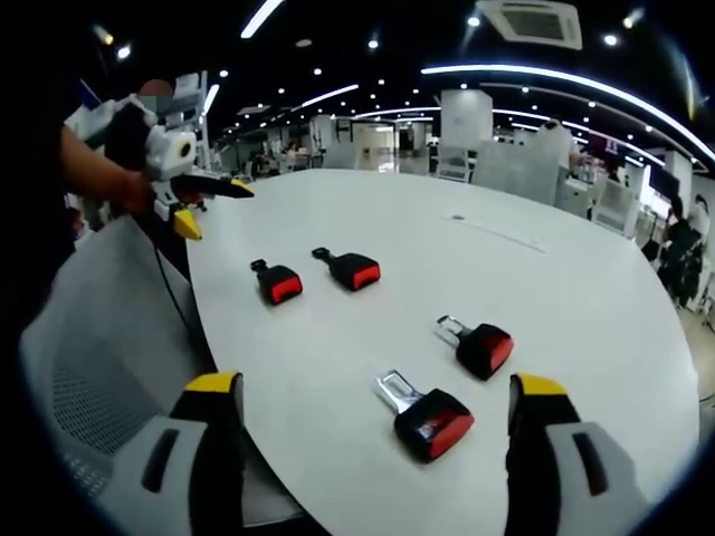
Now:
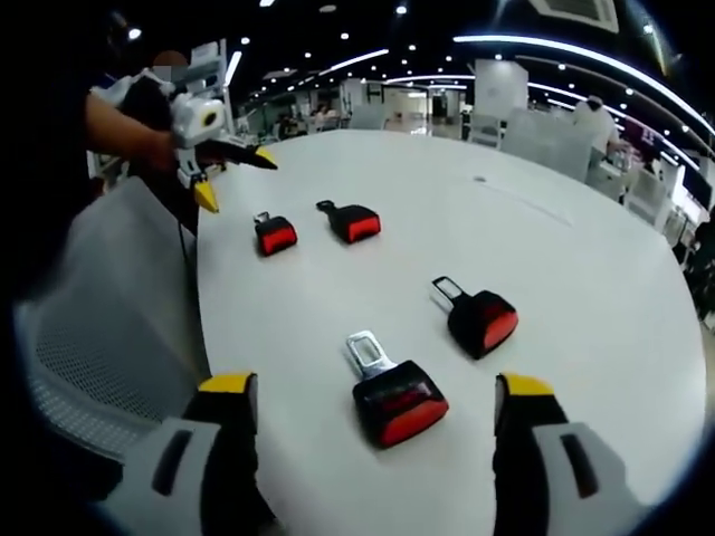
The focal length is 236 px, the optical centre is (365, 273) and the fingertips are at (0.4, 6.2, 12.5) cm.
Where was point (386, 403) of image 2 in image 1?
[425, 425]
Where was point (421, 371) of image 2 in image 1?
[448, 395]
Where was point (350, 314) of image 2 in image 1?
[369, 354]
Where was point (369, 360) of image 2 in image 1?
[399, 393]
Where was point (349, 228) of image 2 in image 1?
[353, 277]
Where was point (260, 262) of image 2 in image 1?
[269, 312]
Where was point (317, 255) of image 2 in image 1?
[325, 303]
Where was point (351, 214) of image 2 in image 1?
[349, 263]
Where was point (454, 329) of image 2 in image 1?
[462, 359]
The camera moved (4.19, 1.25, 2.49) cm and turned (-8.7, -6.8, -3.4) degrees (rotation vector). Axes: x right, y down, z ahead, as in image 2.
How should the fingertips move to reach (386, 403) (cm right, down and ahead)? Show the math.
Same point in image 1: (425, 425)
Lens distortion: too large to triangulate
Estimated depth ≈ 12.2 cm
Right of the camera ≈ 1.2 cm
Down from the camera ≈ 7.6 cm
Offset = (right, down, depth) - fingertips = (1.2, 7.6, 12.2) - (0.4, 6.2, 12.5) = (0.8, 1.4, -0.3) cm
Between the fingers? maybe
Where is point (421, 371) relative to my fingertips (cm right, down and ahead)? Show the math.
Same point in image 1: (448, 395)
Lens distortion: too large to triangulate
Estimated depth ≈ 13.8 cm
Right of the camera ≈ 3.6 cm
Down from the camera ≈ 6.2 cm
Offset = (right, down, depth) - fingertips = (3.6, 6.2, 13.8) - (0.4, 6.2, 12.5) = (3.2, 0.0, 1.3) cm
Between the fingers? maybe
